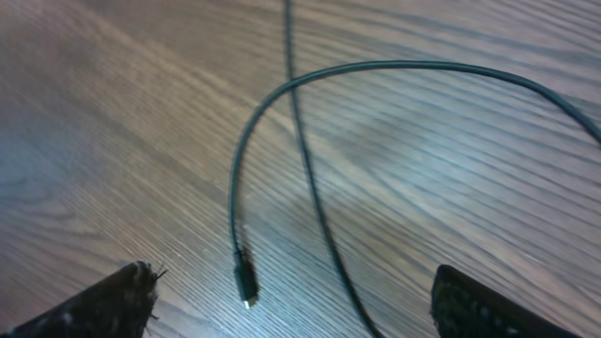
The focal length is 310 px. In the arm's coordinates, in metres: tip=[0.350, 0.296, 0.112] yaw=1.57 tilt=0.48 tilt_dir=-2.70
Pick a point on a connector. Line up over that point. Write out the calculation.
Connector: pixel (242, 271)
Spot straight below the gripper: (335, 218)
Offset right in the picture: about -0.067 m
Offset up in the picture: about -0.041 m
Picture right, in the arm's axes = (cos(yaw), sin(yaw)) = (cos(1.57), sin(1.57)) = (0.001, 1.000)
Picture up, in the arm's axes = (-sin(yaw), cos(yaw)) = (-1.000, 0.001)
Move = offset right * picture right + offset up * picture up = -0.067 * (0.001, 1.000) + (-0.041) * (-1.000, 0.001) = (0.041, -0.067) m
Target = tip + move = (0.350, 0.296) + (0.041, -0.067) = (0.391, 0.229) m
Length of the move = sqrt(0.041^2 + (-0.067)^2) = 0.079 m
Lined up before the move (within 0.02 m)? 0.079 >= 0.02, so no
